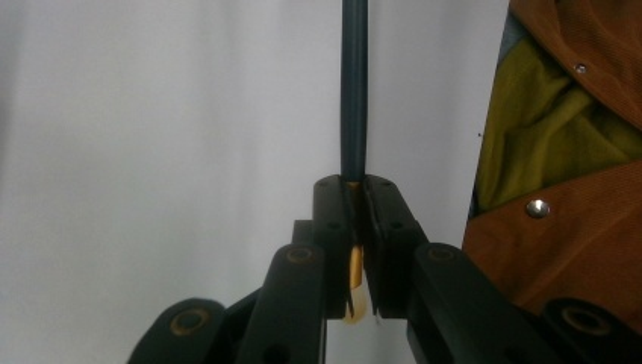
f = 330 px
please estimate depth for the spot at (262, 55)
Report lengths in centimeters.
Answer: Around 17.7 centimeters.
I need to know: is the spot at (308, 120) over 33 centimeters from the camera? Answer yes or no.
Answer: no
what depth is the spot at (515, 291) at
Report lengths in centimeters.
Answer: 26.2 centimeters or so.
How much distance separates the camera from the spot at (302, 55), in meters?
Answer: It's roughly 0.179 meters from the lens.
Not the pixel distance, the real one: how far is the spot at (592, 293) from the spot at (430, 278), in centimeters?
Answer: My estimate is 25.3 centimeters.
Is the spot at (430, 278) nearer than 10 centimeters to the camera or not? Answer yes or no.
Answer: yes
